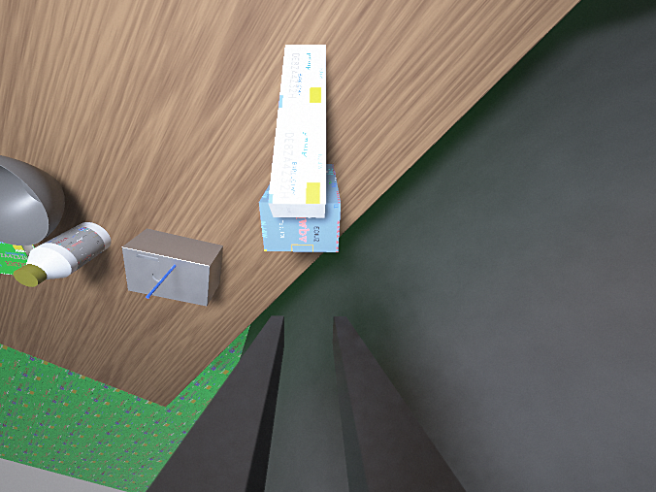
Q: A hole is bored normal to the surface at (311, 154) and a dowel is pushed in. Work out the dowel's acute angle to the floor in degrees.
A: 38°
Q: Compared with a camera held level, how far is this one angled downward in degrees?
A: 58°
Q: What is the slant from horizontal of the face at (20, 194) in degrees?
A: 46°
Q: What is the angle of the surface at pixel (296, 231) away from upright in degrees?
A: 90°
